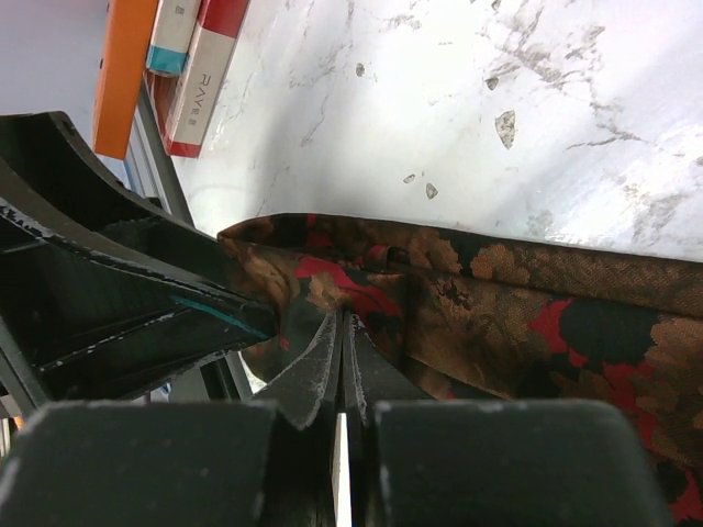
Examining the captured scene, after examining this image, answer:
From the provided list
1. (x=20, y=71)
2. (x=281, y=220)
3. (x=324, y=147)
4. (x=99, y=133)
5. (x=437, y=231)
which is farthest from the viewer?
(x=20, y=71)

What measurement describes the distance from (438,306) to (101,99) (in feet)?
0.841

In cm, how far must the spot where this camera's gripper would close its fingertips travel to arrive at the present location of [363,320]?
0.8

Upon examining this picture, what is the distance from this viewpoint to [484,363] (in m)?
0.129

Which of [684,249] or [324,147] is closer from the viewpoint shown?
[684,249]

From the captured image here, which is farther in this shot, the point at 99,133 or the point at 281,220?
the point at 99,133

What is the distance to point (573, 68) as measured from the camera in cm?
11.5

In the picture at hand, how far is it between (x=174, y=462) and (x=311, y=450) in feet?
0.061

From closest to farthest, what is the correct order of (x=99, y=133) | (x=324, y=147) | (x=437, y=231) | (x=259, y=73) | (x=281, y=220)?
(x=437, y=231)
(x=281, y=220)
(x=324, y=147)
(x=259, y=73)
(x=99, y=133)

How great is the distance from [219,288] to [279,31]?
0.465 feet

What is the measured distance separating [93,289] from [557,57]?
0.161 metres

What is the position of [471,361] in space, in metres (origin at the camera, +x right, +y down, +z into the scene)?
(0.038, 0.030, 0.132)

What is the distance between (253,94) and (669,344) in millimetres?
226

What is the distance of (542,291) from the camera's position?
0.118 m

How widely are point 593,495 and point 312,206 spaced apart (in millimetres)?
187

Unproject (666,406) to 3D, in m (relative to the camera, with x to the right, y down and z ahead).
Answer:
(0.070, 0.031, 0.094)

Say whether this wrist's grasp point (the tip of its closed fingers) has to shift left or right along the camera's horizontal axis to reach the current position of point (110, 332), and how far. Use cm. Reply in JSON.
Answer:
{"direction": "left", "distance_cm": 8.3}

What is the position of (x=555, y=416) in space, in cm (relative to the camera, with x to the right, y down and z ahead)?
(1.6, 1.2, 3.3)

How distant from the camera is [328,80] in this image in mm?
193

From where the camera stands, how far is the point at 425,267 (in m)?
0.151

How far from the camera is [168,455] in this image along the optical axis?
0.032 metres

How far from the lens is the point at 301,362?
9.9 centimetres

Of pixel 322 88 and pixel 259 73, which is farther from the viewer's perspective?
pixel 259 73

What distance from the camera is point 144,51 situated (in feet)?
0.824

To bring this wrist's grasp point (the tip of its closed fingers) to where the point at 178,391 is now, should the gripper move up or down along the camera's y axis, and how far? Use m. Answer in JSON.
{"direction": "down", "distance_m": 0.082}

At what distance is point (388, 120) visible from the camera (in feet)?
0.548

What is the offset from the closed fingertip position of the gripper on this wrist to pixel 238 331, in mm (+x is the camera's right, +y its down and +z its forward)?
(-41, 5, 18)
